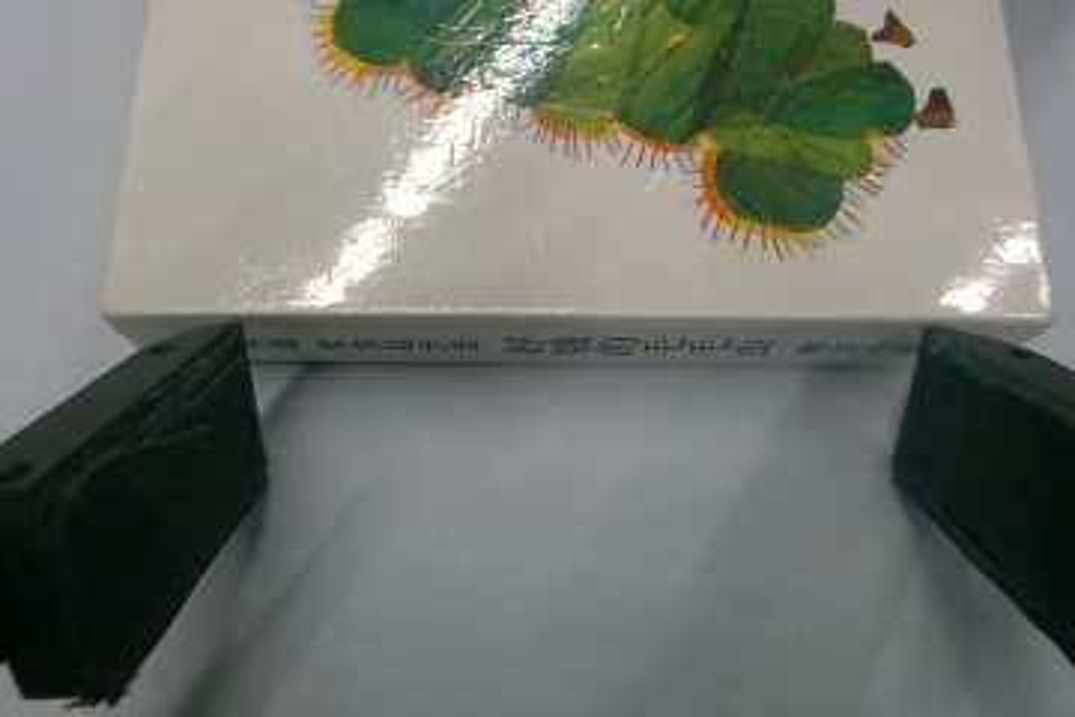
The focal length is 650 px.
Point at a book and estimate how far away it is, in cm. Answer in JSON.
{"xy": [577, 195], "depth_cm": 10.1}
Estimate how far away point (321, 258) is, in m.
0.082
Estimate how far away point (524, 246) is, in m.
0.094
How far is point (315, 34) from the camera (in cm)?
10.8
